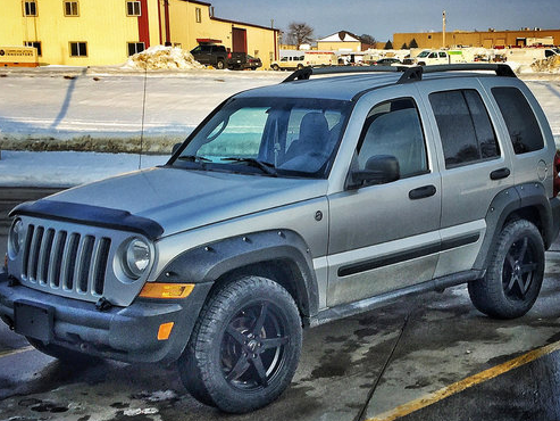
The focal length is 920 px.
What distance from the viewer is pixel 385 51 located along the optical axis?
792cm

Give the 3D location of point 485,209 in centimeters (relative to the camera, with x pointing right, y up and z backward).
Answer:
(149, 0, -661)

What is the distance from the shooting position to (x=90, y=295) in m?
4.99

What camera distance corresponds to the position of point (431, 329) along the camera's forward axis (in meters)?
6.85

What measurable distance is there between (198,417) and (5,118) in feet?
37.1

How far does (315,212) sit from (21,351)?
7.90ft

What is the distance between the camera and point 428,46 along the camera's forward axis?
765cm

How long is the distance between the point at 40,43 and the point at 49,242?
2988 millimetres

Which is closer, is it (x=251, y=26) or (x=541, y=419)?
(x=541, y=419)

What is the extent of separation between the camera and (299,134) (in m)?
6.04

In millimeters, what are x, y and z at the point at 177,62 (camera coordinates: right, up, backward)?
(-976, 1416, -8763)

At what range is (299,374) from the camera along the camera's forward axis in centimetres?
588

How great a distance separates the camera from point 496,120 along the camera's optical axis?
22.5 feet

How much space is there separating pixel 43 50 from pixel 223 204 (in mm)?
3431

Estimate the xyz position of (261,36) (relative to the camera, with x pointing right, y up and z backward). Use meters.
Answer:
(-0.16, 1.50, -7.93)

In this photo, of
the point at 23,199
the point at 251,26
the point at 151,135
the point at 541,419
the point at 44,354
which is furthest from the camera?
the point at 151,135

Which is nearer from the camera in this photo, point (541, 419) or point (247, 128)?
point (541, 419)

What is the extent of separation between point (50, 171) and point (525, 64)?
29.3 ft

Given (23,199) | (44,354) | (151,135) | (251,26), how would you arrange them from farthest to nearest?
(151,135) > (23,199) > (251,26) > (44,354)

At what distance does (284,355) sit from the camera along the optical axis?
5.34 meters

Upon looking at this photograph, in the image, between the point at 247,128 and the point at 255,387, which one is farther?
the point at 247,128

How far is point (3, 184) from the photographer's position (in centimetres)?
1426

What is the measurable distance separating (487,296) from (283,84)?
218 cm
